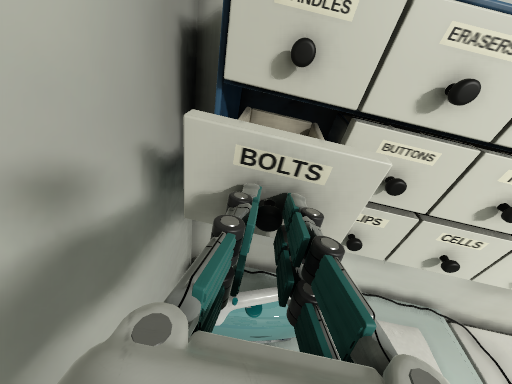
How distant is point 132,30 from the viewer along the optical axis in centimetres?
20.1

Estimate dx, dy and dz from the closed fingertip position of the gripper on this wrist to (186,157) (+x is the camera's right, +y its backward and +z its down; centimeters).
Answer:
(-6.0, -0.8, -5.2)

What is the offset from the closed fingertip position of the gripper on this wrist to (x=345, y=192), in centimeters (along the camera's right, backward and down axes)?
(5.9, -1.0, -2.6)

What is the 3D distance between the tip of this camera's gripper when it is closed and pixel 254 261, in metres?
0.558

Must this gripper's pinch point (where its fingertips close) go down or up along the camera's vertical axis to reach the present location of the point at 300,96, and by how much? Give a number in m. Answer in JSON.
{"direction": "up", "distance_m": 0.127}

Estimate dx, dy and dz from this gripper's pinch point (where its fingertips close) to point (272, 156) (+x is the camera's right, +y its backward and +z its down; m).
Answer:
(0.003, 0.000, -0.051)

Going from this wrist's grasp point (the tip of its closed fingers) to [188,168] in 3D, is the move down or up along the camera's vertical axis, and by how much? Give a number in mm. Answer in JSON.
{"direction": "up", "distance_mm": 44}

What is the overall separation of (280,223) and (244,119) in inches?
5.30

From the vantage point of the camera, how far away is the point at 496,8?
179 millimetres

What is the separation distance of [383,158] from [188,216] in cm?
16.4

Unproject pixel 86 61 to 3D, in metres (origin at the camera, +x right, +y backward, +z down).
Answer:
(-0.132, -0.161, -0.102)

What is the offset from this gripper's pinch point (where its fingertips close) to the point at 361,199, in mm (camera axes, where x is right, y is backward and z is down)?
(72, -12, -20)

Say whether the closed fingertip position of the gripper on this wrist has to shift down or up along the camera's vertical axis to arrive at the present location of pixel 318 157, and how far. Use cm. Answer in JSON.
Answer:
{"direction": "up", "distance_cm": 5.0}

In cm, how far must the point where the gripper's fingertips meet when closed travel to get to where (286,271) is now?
3.7

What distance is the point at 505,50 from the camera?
18.0cm

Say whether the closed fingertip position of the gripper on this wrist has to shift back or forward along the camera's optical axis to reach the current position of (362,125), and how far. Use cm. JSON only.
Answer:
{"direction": "forward", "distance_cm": 8.2}

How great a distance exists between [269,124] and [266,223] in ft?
0.567

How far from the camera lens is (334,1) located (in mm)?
175

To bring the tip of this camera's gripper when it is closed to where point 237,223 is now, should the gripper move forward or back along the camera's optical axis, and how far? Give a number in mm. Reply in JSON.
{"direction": "back", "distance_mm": 53}

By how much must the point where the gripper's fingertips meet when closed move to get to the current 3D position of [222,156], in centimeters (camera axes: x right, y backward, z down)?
(-3.3, -0.5, -5.2)
